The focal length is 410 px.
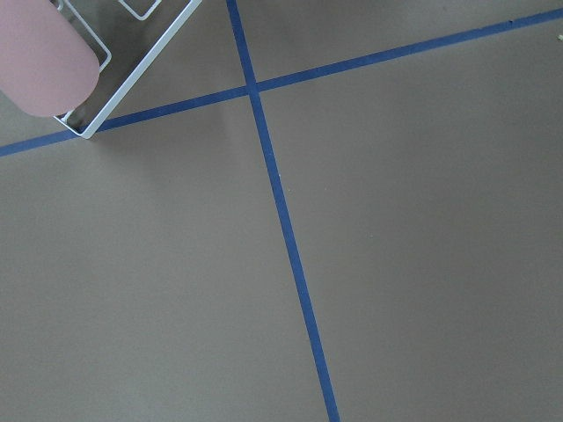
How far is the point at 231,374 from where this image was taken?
39.1 cm

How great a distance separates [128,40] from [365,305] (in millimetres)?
350

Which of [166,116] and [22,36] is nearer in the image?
[22,36]

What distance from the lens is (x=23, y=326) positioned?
396 millimetres

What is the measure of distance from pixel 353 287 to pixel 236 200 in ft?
0.46

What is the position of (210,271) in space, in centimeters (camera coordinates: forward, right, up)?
(39.7, -6.9, -5.6)

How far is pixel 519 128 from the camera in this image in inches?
15.73

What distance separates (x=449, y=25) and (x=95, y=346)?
1.538 feet

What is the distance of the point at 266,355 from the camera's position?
39.2 centimetres

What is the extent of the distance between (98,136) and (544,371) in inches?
19.19

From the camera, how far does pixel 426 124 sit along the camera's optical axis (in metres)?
0.40

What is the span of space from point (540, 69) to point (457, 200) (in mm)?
154

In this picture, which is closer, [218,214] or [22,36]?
[22,36]

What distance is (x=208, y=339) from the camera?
1.290 ft

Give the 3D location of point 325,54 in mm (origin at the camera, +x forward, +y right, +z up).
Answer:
(406, 44, 158)

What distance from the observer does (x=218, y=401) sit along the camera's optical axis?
390mm

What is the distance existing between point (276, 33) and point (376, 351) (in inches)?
12.81

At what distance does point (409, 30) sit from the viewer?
15.98 inches

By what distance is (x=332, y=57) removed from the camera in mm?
406

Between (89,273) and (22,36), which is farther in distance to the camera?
(89,273)

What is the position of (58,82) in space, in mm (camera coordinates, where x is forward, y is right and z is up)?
(315, -173, 101)
